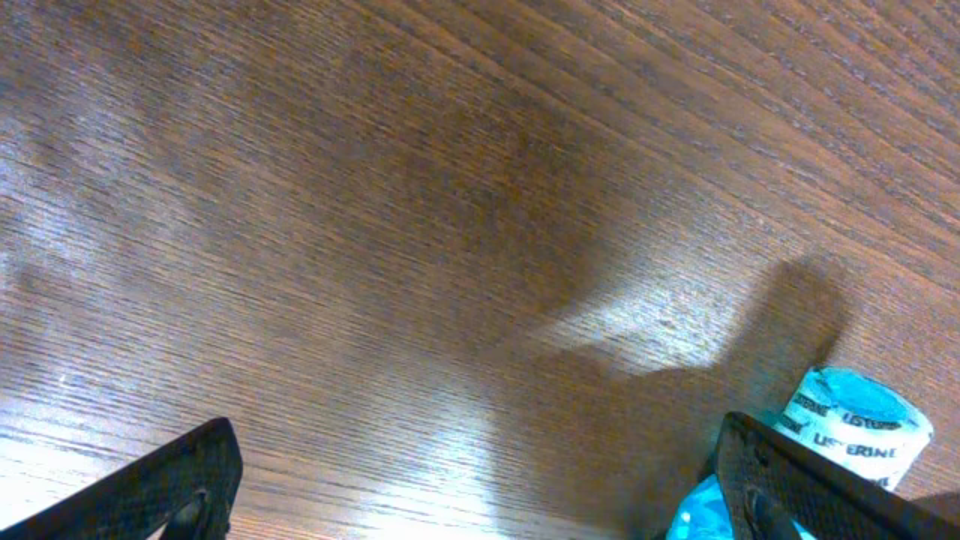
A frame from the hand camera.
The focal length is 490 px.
Would the gripper still be short of the mouthwash bottle after advancing 2 cm in the direction it points?
=> yes
Measure the sideways offset of the mouthwash bottle from the jaws.
=> right 11.3 cm
